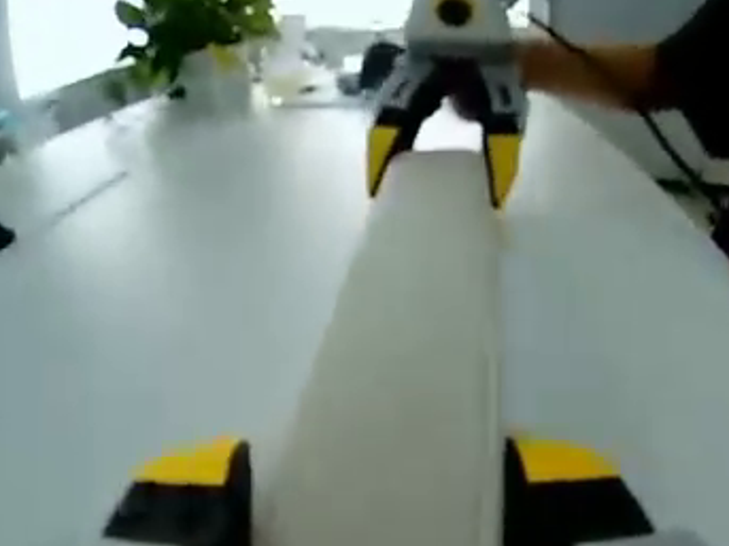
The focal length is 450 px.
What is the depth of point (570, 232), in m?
0.27
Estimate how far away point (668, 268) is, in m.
0.23
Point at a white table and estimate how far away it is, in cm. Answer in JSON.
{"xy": [47, 360], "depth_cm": 18.5}
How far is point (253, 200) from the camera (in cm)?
36.1
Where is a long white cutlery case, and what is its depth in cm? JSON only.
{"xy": [398, 423], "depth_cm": 10.3}
